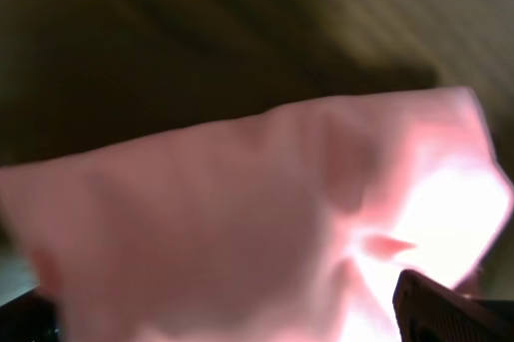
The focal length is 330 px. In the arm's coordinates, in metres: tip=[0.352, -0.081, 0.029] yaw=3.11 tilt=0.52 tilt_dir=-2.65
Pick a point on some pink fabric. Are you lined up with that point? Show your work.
Pink fabric: at (222, 236)
Going straight down, the gripper lands at: (196, 247)
Error right in the picture ≈ 0.010 m
Error up in the picture ≈ 0.002 m
Picture right, in the arm's axes = (cos(yaw), sin(yaw)) = (cos(3.11), sin(3.11)) = (-1.000, 0.032)
Picture up, in the arm's axes = (-sin(yaw), cos(yaw)) = (-0.032, -1.000)
Move = error right × picture right + error up × picture up = 0.010 × (-1.000, 0.032) + 0.002 × (-0.032, -1.000) = (-0.010, -0.002) m
New position = tip + move = (0.352, -0.081) + (-0.010, -0.002) = (0.342, -0.083) m
Distance to move = √((-0.010)² + (-0.002)²) = 0.010 m
Lined up (within 0.02 m)? 0.010 < 0.02, so yes
